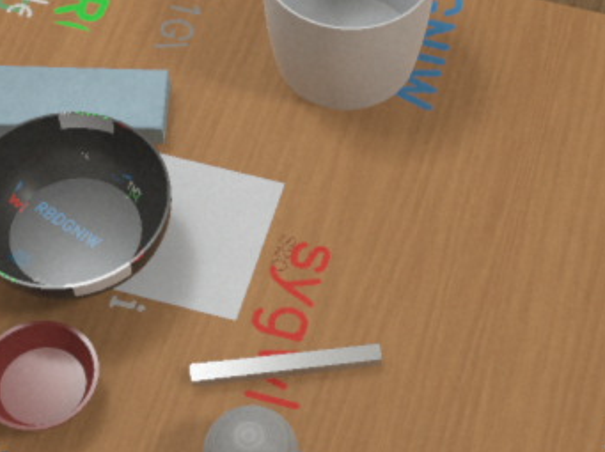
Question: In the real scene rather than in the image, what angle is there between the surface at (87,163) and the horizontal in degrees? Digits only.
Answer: 45

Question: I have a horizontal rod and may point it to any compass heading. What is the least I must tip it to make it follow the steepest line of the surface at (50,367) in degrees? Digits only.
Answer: 0

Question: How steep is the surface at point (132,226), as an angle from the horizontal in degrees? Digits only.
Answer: 2

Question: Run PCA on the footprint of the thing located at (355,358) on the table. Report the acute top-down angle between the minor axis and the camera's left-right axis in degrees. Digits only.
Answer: 83

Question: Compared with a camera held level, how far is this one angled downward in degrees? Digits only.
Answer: 58

